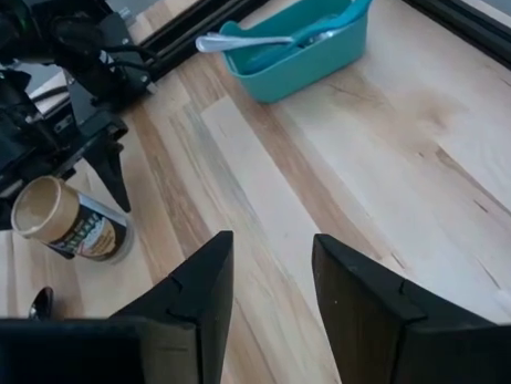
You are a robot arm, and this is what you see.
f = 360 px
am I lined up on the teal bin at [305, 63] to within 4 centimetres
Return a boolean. False
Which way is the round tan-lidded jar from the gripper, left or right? Left.
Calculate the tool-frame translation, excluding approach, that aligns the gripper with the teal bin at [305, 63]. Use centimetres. 5.5 centimetres to the right and 4.4 centimetres up.
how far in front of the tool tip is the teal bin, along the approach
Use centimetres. 29.8 centimetres.
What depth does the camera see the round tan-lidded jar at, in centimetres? 34.4 centimetres.
